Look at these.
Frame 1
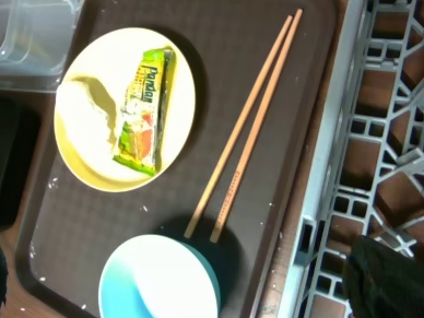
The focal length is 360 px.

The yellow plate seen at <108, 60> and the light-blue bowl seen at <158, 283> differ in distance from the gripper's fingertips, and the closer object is the light-blue bowl.
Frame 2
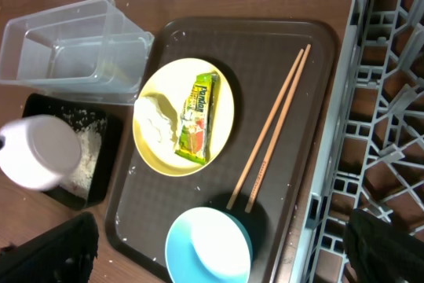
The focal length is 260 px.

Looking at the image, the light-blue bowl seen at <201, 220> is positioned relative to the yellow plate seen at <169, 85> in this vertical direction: down.
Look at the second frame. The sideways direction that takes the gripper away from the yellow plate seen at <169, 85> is right.
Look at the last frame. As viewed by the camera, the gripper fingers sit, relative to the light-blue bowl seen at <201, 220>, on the right.
